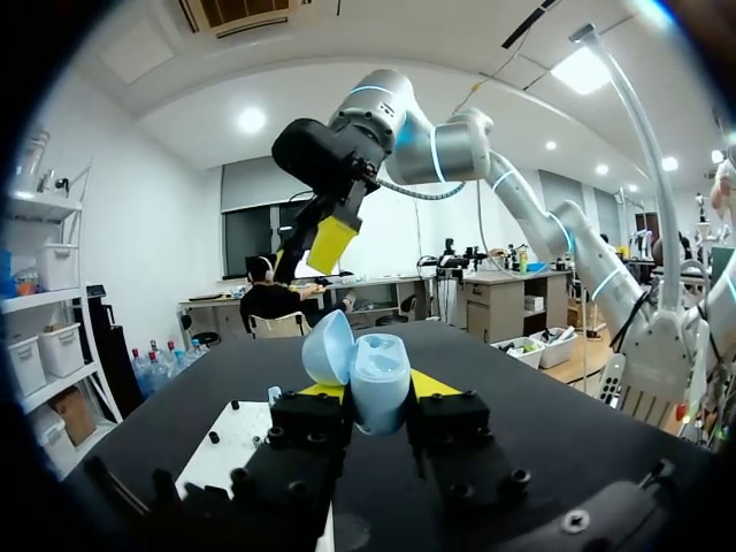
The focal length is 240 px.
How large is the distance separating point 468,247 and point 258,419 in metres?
2.022

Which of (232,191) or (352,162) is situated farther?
(232,191)

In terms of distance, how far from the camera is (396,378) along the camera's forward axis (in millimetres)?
93

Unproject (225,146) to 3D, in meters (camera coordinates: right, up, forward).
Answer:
(-1.806, 1.585, 2.110)

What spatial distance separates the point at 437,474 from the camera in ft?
0.166

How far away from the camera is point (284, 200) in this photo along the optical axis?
2849mm

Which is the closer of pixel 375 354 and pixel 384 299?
pixel 375 354

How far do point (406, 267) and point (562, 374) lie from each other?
6.974ft

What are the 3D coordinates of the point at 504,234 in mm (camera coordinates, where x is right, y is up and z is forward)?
(1781, 666, 3076)

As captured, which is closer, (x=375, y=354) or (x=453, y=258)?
(x=375, y=354)

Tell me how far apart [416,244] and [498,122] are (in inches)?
72.34

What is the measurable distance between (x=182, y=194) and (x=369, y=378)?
321.8 cm

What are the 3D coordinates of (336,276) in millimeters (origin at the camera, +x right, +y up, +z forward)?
(-467, 47, 2628)

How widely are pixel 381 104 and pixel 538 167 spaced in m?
4.335

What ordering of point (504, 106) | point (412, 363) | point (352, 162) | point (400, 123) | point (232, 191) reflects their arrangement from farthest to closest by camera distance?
1. point (232, 191)
2. point (504, 106)
3. point (412, 363)
4. point (400, 123)
5. point (352, 162)

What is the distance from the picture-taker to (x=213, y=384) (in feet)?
1.096

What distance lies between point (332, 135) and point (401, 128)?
0.130m

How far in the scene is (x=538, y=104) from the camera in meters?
1.522

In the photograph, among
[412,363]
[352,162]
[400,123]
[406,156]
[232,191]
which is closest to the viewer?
[352,162]

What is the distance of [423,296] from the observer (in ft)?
9.128

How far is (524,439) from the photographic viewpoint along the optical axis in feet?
0.585

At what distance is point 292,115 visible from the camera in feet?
6.212

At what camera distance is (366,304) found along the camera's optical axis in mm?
2720
